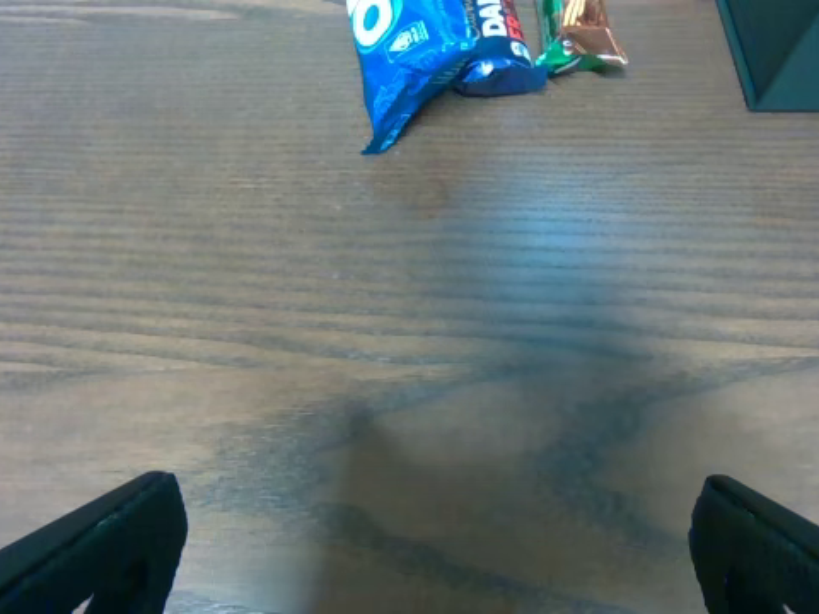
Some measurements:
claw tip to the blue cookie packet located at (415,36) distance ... 16.5 cm
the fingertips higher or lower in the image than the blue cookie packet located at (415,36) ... lower
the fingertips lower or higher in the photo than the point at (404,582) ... higher
